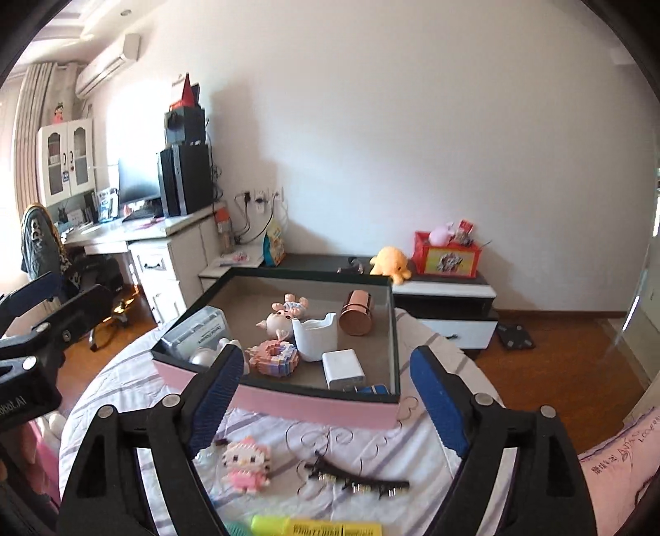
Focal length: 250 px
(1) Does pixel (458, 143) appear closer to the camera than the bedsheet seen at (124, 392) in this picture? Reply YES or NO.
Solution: NO
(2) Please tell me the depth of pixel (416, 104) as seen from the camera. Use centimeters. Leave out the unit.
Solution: 99.8
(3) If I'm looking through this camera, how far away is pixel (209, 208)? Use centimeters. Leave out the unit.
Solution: 124.1
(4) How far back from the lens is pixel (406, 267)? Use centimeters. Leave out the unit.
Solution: 124.6
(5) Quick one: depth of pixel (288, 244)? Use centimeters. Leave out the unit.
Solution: 145.3
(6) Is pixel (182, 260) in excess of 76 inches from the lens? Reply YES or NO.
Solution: NO
